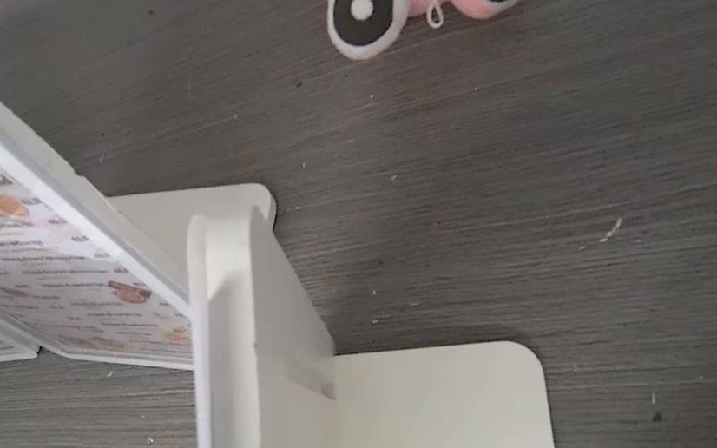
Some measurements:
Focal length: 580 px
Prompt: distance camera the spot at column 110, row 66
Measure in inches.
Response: Looks like 16.4 in.

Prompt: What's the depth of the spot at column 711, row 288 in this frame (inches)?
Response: 10.5 in.

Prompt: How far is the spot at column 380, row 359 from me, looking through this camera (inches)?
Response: Around 11.8 in.

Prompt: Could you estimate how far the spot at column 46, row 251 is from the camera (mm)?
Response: That's 209 mm.

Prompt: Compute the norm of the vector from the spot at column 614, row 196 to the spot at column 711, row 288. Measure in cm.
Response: 5.0 cm or so.

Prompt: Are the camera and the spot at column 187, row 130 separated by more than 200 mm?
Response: Yes

